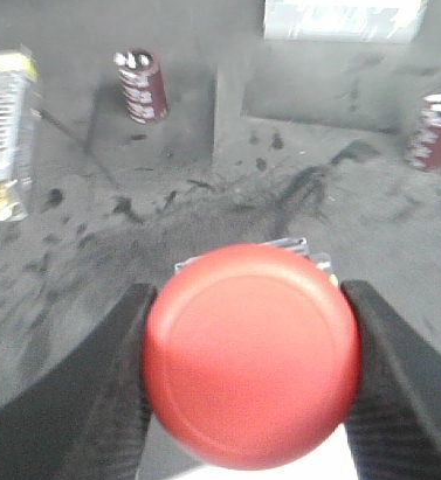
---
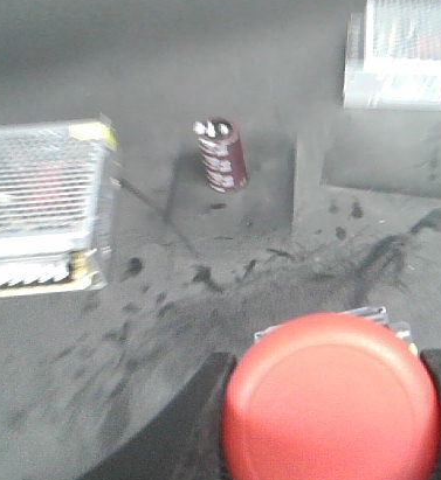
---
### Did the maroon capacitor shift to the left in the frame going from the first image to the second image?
no

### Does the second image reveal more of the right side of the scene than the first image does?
no

